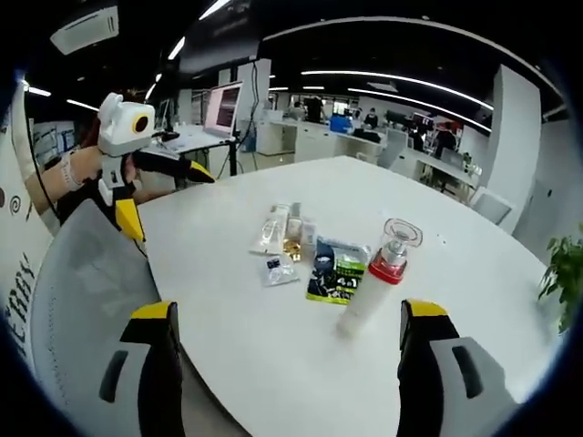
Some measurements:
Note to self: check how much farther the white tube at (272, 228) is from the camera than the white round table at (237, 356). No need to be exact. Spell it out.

Twenty centimetres.

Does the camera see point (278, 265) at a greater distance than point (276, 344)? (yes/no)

Yes.

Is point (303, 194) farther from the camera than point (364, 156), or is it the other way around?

Point (364, 156).

